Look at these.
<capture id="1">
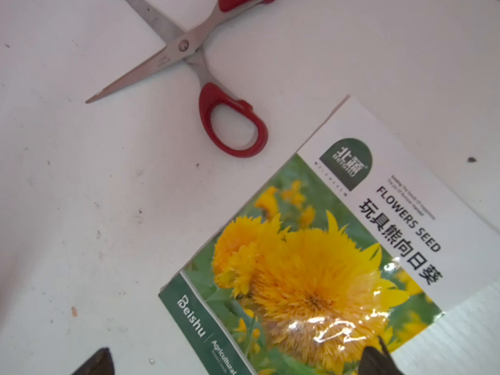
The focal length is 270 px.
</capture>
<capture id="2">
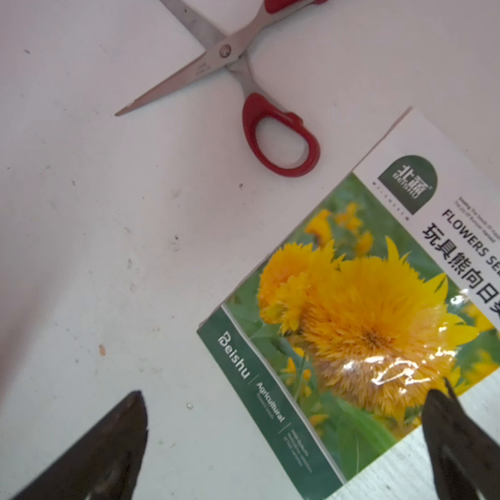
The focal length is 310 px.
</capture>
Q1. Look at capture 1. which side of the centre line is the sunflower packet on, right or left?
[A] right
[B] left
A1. A

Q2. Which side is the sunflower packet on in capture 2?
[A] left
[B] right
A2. B

